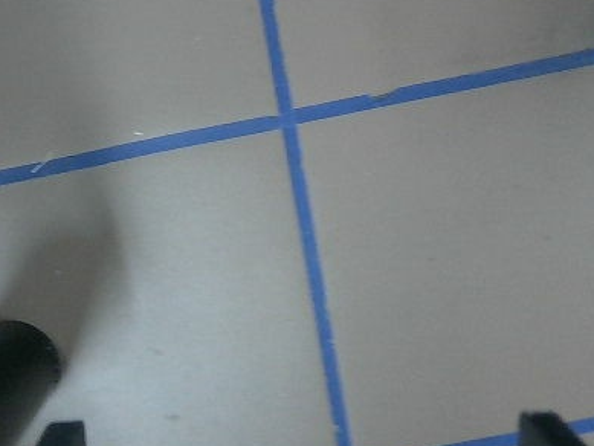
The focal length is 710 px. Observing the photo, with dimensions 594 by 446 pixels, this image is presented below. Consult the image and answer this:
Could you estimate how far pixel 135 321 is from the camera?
46.8cm

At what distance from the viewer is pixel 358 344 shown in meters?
0.477

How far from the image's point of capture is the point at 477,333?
0.480 meters

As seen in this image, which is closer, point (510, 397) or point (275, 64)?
point (275, 64)

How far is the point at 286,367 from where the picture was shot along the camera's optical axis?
47.7cm

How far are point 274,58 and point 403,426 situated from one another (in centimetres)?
25.9

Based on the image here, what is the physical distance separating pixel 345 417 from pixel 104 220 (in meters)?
0.207

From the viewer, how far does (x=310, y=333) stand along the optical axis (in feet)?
1.557

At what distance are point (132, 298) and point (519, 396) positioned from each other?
26.5 centimetres

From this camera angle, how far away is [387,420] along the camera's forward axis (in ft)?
1.598

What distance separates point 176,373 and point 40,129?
0.184 metres

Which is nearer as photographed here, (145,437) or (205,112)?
(205,112)

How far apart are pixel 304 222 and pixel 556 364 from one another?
192 mm

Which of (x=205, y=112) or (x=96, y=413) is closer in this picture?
(x=205, y=112)

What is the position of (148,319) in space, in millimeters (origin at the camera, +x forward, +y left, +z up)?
(468, 98, -64)

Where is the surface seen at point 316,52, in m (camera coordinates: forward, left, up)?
(0.445, -0.013, 0.109)

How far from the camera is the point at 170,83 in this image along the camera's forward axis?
443mm

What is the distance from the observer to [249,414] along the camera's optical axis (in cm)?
48.1

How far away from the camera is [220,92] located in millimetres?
446

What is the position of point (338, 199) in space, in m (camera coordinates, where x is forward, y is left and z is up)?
(0.461, -0.027, 0.016)

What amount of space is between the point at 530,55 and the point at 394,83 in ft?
0.288
